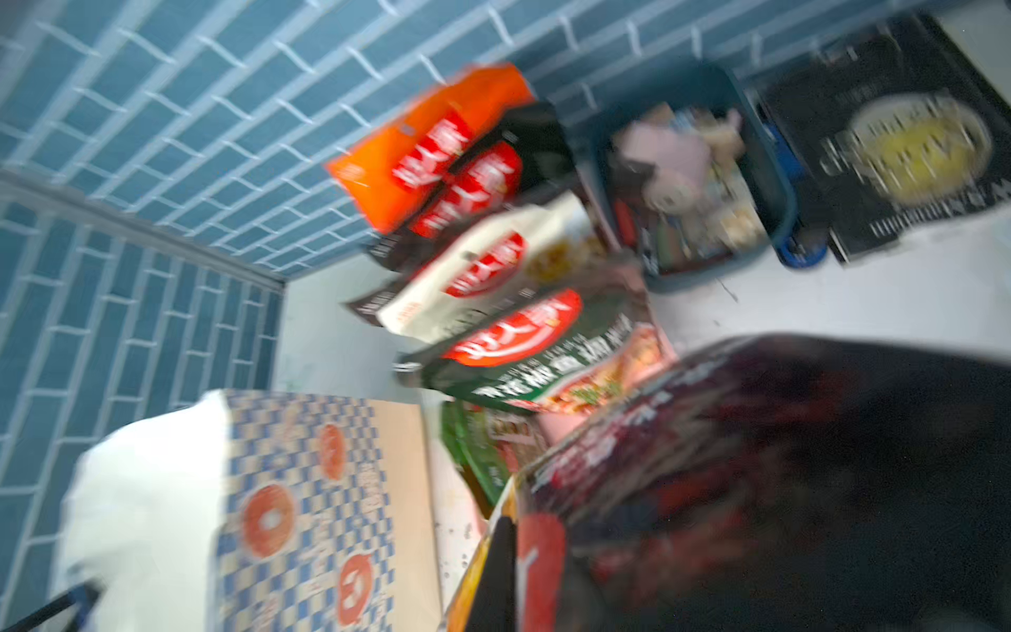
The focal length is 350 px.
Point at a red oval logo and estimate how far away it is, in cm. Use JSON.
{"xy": [528, 332], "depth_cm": 26.5}
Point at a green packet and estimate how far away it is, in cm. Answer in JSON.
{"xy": [500, 440], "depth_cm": 37.6}
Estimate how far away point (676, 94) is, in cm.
44.7
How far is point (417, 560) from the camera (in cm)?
40.9
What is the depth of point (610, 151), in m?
0.48
